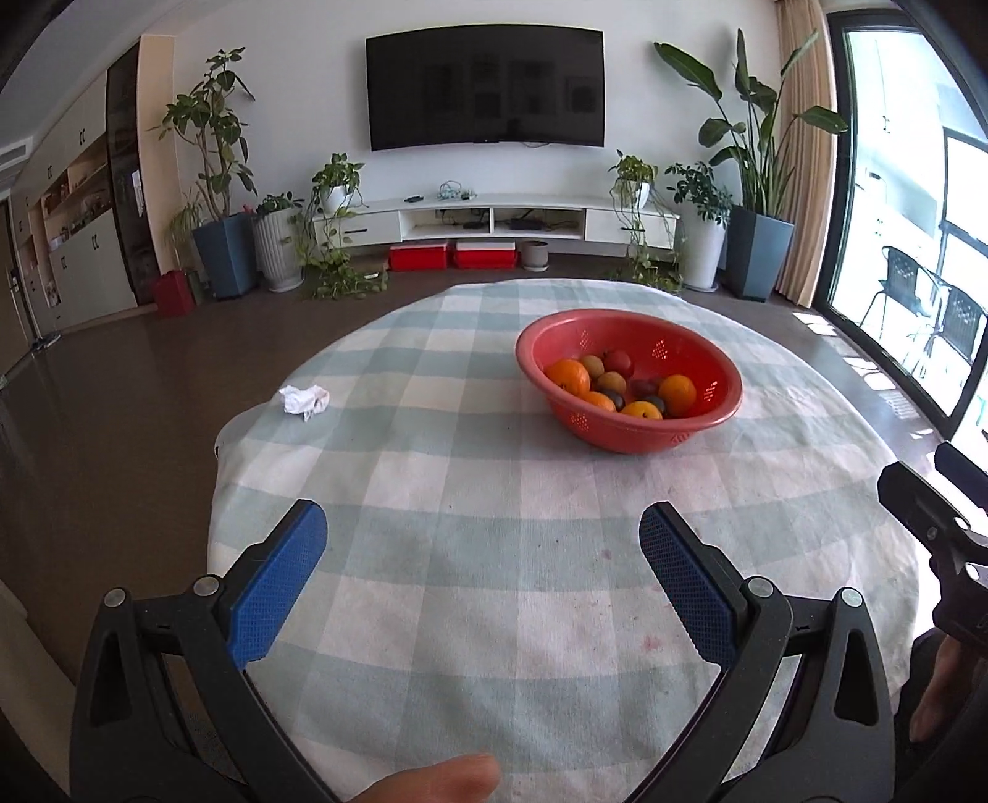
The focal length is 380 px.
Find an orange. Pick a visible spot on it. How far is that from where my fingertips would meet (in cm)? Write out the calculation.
Where the fingertips would meet: at (481, 495), depth ~ 13.1 cm
Orange: at (567, 375), depth ~ 30.1 cm
Ahead = object depth - fingertip depth = 30.1 - 13.1 = 17.0 cm
Right of the fingertips ~ 6.9 cm
Down from the fingertips ~ -5.2 cm
Total distance = sqrt(ahead**2 + right**2 + down**2) = sqrt(17.0**2 + 6.9**2 + (-5.2)**2) = 19.1 cm
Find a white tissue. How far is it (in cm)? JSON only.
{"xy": [300, 403], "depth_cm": 32.6}
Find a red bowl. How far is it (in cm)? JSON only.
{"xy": [660, 346], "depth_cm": 35.9}
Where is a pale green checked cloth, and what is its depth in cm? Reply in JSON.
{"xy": [481, 600], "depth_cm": 19.0}
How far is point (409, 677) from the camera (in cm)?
15.2
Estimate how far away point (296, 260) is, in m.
2.408
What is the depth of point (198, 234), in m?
2.050
